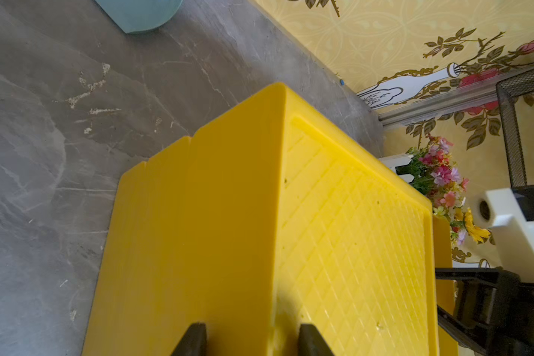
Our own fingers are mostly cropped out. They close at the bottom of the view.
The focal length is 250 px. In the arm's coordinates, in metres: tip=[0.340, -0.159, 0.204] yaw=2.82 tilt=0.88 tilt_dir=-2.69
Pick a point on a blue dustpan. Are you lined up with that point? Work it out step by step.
Blue dustpan: pixel (141, 2)
Spot straight below the gripper: (247, 339)
Error right in the picture ~ 0.017 m (measured parallel to the ground, though from here the point appears left of the landing spot)
Error up in the picture ~ 0.275 m
Picture right, in the arm's axes = (cos(yaw), sin(yaw)) = (cos(2.82), sin(2.82)) = (-0.949, 0.316)
Picture up, in the arm's axes = (-sin(yaw), cos(yaw)) = (-0.316, -0.949)
Move = error right * picture right + error up * picture up = 0.017 * (-0.949, 0.316) + 0.275 * (-0.316, -0.949) = (-0.103, -0.256) m
Goal = tip + move = (0.340, -0.159) + (-0.103, -0.256) = (0.237, -0.415) m
Distance to move = sqrt((-0.103)**2 + (-0.256)**2) = 0.276 m
Lined up (within 0.02 m)? 0.276 >= 0.02, so no
